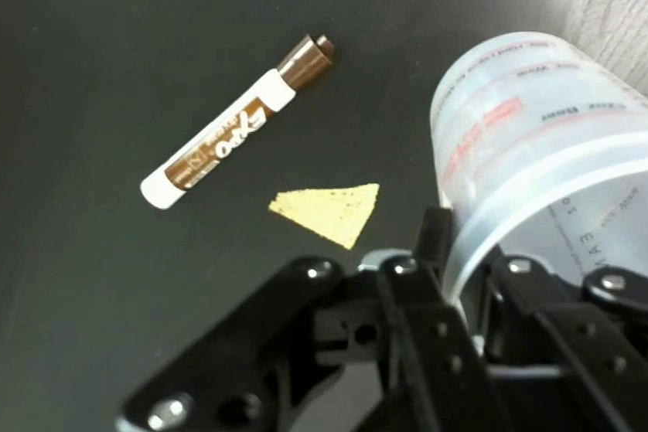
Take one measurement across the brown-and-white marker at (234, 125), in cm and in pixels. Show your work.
Physical size ≈ 12.3 cm
Endpoints: (149, 201), (328, 42)
Apparent size = √((328 − 149)² + (201 − 42)²) = 239 px
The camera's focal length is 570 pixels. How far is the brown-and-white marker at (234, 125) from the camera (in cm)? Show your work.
Distance from the camera = focal length × physical size ÷ apparent size = 570 × 12.3 ÷ 239 = 29.3 cm
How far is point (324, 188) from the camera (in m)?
0.30
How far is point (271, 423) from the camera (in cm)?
8.7
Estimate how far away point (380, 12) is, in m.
0.27
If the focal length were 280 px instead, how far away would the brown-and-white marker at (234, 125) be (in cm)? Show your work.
Distance from the camera = focal length × physical size ÷ apparent size = 280 × 12.3 ÷ 239 = 14.4 cm
